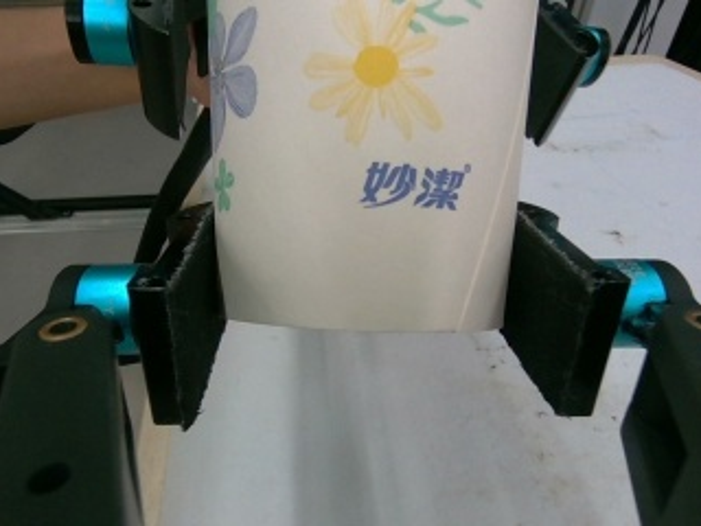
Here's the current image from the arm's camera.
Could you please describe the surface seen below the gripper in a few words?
A white, slightly marked tabletop
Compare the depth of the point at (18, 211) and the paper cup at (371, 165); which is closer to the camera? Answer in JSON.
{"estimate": "paper cup at (371, 165)"}
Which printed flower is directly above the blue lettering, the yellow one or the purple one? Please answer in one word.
Yellow
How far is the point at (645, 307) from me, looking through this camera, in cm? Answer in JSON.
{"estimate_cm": 8.0}
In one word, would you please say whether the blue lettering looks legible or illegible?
Legible
